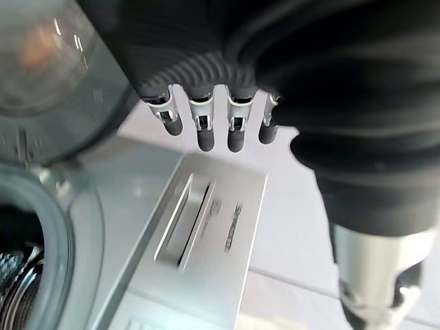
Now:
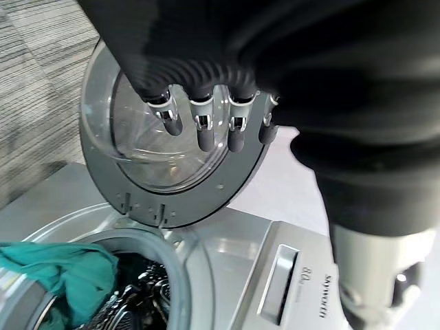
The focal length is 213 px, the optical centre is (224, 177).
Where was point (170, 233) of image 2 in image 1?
[49, 173]
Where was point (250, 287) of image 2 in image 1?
[150, 229]
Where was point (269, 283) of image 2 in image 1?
[173, 222]
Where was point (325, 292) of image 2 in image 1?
[234, 223]
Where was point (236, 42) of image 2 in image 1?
on the gripper
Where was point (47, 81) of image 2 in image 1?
out of view
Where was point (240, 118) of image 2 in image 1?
on the gripper
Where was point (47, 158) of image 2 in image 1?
out of view
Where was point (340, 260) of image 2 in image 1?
on the gripper
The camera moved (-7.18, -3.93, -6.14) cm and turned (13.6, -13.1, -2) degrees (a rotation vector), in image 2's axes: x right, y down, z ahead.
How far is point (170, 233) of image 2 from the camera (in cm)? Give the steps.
In image 1: (49, 173)
Lens distortion: small
With the camera's turn undone = (49, 173) rotated by (-13.6, 13.1, 2) degrees = (116, 217)
Shift in x = 116 - 170 = -54 px
Pixels from centre = 116 - 224 = -108 px
Depth = (focal length × move right - pixels from centre × move ahead) / shift = (213 × (-7.18) - (-108) × (-6.14)) / (-54) = (-1529.34 - 663.12) / (-54) = -2192.46 / (-54) = 40.6 cm
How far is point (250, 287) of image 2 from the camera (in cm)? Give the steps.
In image 1: (150, 229)
Lens distortion: small
With the camera's turn undone = (150, 229) rotated by (-13.6, 13.1, 2) degrees = (195, 281)
Shift in x = 195 - 250 = -55 px
Pixels from centre = 195 - 224 = -29 px
Depth = (focal length × move right - pixels from centre × move ahead) / shift = (213 × (-7.18) - (-29) × (-6.14)) / (-55) = (-1529.34 - 178.06) / (-55) = -1707.4 / (-55) = 31.0 cm
